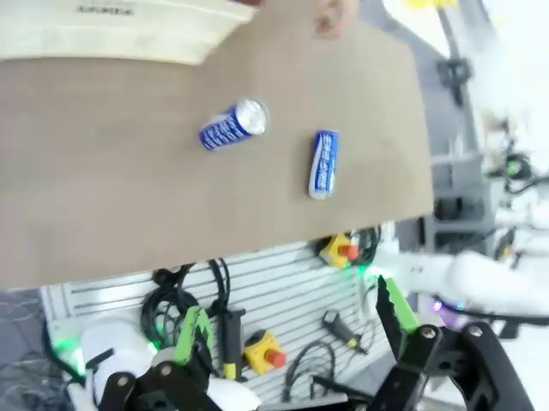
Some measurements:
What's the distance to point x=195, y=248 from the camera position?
I'd say 19.5 in.

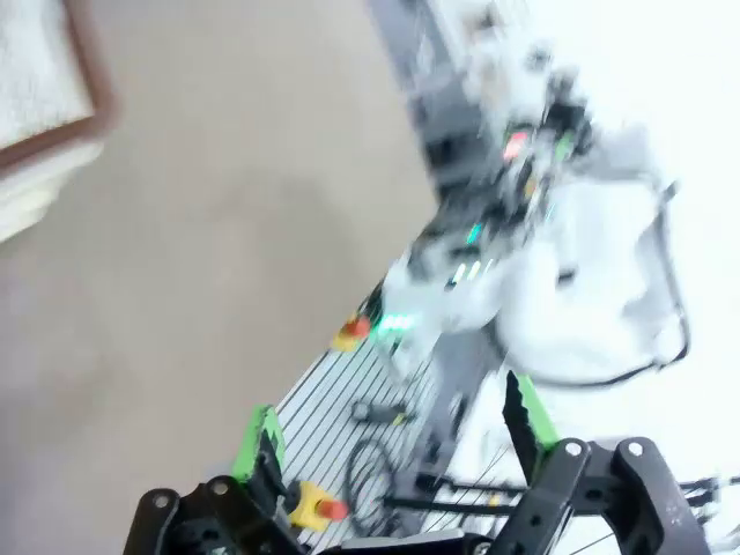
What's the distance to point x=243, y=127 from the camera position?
I'd say 19.9 in.

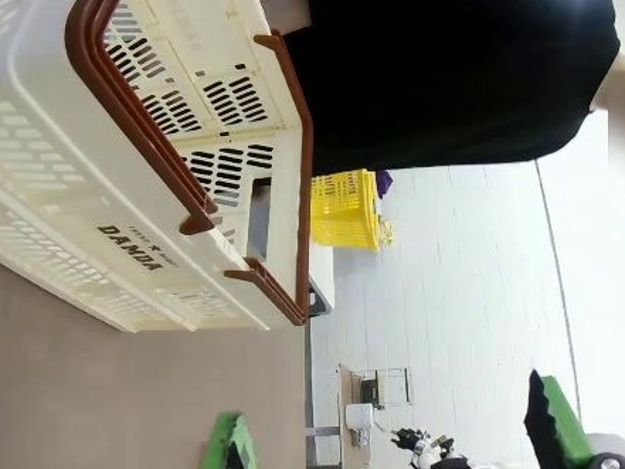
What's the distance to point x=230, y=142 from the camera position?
I'd say 24.0 in.

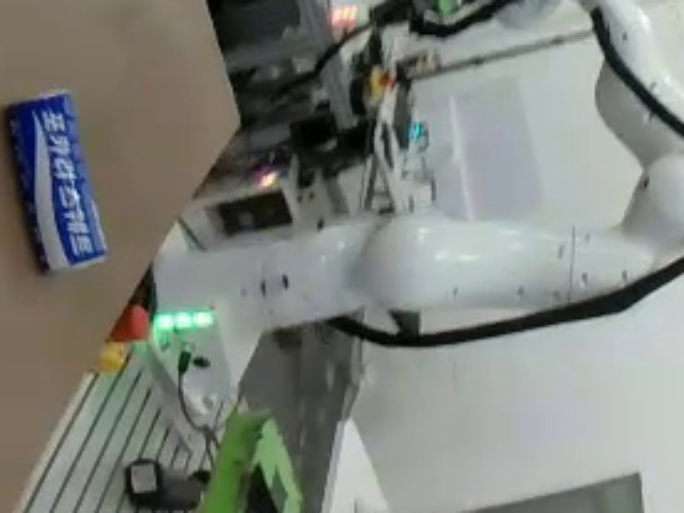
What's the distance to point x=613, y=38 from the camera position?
I'd say 40.3 in.

